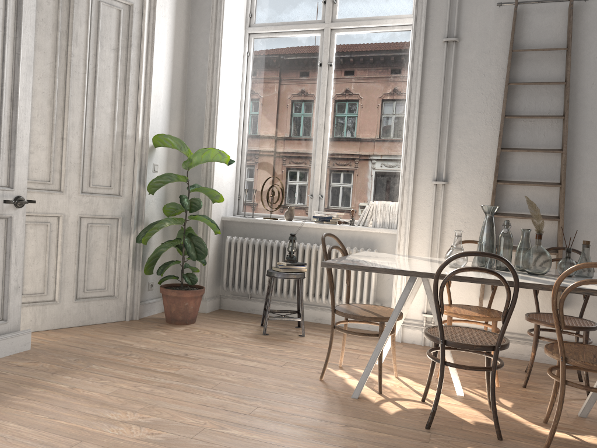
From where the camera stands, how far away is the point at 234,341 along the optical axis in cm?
403

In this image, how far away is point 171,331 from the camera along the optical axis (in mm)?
4205

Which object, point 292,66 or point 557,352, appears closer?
point 557,352

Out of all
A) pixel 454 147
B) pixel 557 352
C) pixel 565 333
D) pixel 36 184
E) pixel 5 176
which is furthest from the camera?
pixel 454 147

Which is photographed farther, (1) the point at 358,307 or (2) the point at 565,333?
(2) the point at 565,333

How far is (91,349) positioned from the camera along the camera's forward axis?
141 inches

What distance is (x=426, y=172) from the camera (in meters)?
4.30

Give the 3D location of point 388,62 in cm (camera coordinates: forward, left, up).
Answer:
(491, -85, 158)

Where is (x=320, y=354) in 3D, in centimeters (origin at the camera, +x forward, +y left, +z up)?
(383, -16, -93)

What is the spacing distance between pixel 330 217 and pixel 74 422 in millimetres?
2948

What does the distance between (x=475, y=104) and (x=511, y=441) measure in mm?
2654

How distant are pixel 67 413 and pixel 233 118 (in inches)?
135

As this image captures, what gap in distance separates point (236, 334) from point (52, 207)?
1743 mm

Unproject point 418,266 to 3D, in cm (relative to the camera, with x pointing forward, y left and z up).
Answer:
(295, -69, -22)

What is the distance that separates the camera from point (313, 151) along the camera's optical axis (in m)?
5.14

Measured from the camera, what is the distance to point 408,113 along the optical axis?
4.34m

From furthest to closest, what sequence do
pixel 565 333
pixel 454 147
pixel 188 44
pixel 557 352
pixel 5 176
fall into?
pixel 188 44, pixel 454 147, pixel 565 333, pixel 5 176, pixel 557 352

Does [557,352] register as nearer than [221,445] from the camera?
No

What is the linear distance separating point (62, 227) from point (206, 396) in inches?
78.4

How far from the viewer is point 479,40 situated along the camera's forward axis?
415 centimetres

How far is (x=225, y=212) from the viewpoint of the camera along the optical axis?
5.26m

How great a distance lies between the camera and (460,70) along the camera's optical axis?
421 cm

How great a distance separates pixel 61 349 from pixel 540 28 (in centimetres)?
425
